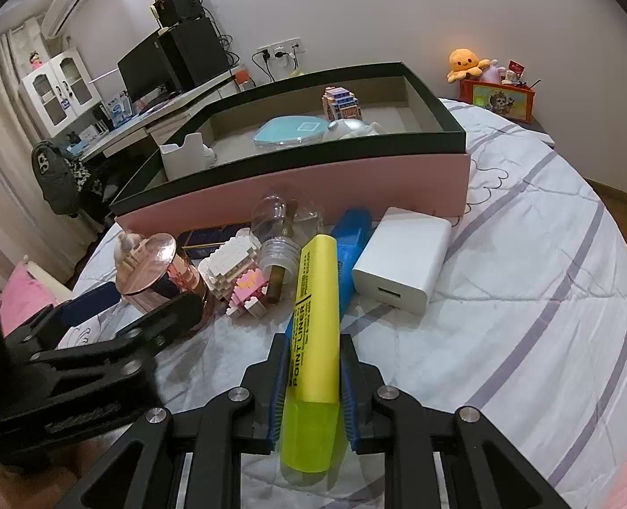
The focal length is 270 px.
Is the separation between the spot at pixel (x=391, y=128) and the camera under 6 inches? (yes/no) no
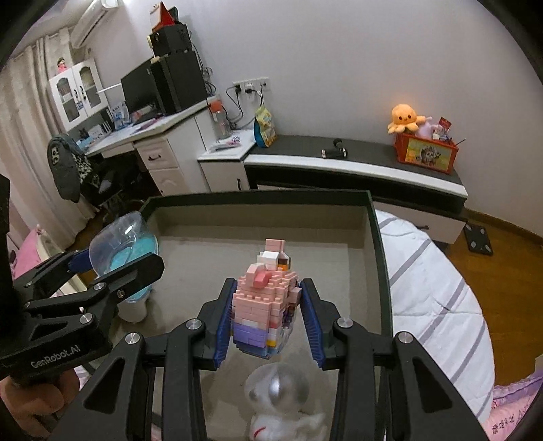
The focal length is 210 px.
Is the separation between the spot at pixel (x=164, y=206) and the camera under 14 inches? (yes/no) yes
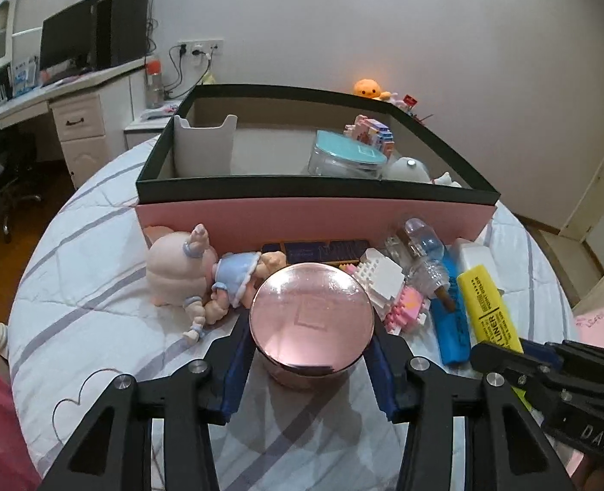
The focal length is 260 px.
Is the separation between the spot at pixel (x=410, y=197) and the camera under 3 inches? (yes/no) no
